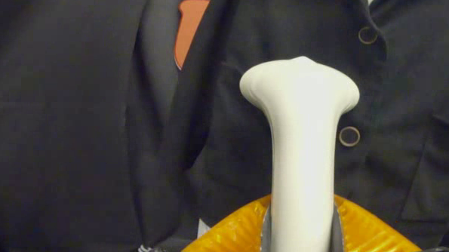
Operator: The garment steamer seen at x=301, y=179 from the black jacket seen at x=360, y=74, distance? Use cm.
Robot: 18.0 cm
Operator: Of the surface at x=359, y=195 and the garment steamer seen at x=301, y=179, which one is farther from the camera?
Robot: the surface at x=359, y=195
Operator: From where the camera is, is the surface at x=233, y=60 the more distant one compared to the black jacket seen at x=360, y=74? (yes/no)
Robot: yes
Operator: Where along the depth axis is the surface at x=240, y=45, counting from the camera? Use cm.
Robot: 29.2 cm
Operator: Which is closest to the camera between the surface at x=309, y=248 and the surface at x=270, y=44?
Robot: the surface at x=309, y=248
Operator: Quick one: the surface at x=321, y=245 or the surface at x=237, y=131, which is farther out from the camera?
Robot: the surface at x=237, y=131
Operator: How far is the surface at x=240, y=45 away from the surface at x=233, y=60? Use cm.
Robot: 2.5 cm
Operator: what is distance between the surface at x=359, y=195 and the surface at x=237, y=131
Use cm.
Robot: 16.8 cm
